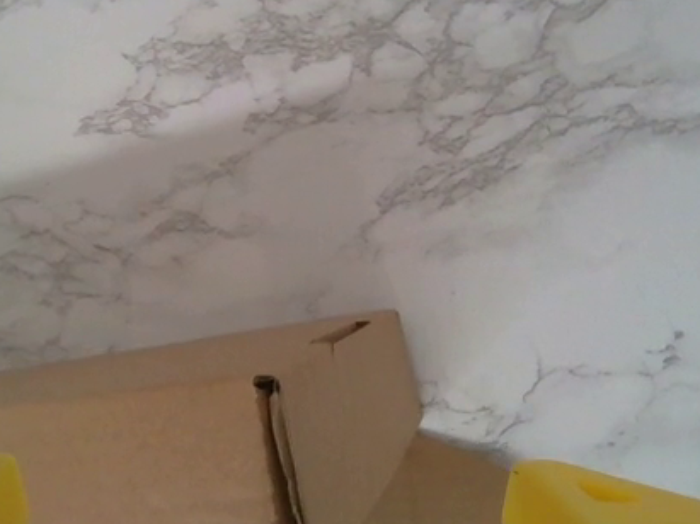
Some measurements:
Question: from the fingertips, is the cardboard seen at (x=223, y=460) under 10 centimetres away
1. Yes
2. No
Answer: 1.

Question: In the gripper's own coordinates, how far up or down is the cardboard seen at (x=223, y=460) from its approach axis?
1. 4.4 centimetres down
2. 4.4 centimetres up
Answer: 1.

